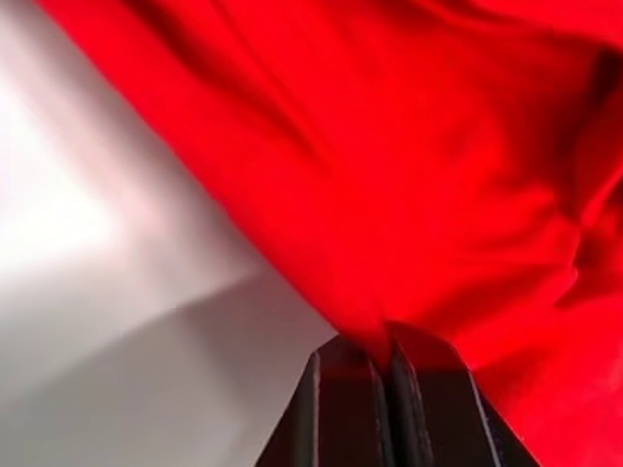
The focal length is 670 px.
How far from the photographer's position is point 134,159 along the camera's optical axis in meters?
0.096

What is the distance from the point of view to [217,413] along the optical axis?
9.9 cm

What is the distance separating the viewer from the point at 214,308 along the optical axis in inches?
3.94

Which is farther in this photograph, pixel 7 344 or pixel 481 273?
pixel 481 273

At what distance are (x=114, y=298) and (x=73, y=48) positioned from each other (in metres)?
0.035

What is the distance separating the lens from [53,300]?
90 millimetres

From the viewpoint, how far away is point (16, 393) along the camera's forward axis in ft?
0.279

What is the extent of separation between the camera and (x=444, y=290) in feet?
0.374

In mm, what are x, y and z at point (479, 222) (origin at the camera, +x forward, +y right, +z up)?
(128, 33, 2)

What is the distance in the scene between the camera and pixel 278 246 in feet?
0.313

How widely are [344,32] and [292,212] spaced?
0.118 ft

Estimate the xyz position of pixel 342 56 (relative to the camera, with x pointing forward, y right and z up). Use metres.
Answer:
(0.112, 0.005, 0.029)

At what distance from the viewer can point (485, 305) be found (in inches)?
4.54

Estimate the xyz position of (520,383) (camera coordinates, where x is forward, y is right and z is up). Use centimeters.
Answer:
(11.4, 3.7, -2.6)

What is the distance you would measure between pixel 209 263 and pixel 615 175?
89 millimetres

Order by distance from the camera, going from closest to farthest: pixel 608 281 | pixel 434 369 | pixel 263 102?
1. pixel 434 369
2. pixel 263 102
3. pixel 608 281

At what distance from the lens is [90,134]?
3.72 inches

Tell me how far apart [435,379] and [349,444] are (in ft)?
0.044

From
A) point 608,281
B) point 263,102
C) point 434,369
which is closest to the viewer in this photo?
point 434,369

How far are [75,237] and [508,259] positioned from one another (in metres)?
0.079

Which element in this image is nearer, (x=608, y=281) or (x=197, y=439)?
(x=197, y=439)

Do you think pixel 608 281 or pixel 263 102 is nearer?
pixel 263 102

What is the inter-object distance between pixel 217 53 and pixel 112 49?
1.4cm
